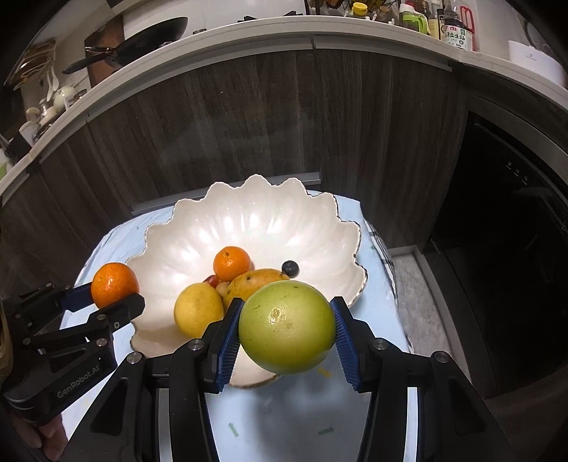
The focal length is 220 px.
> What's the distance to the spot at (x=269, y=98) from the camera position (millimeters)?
385 mm.
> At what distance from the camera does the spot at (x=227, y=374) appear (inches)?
2.8 in.
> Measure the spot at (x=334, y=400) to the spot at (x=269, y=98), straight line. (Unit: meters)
0.509 m.
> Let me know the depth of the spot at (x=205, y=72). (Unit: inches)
12.7 in.
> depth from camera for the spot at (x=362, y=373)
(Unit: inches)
2.4 in.
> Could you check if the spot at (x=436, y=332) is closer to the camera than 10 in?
No.
